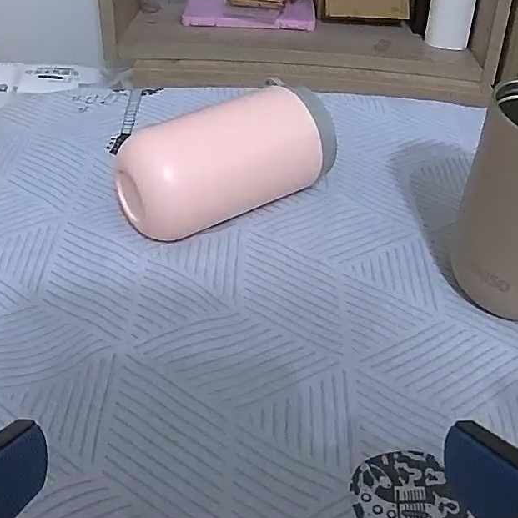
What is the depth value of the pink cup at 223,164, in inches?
12.3 in.
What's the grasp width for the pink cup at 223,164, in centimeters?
5.9 cm.
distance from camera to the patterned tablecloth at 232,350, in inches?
11.1 in.
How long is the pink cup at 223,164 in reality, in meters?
0.122 m.
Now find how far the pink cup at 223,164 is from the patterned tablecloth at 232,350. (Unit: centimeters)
9.6 cm.
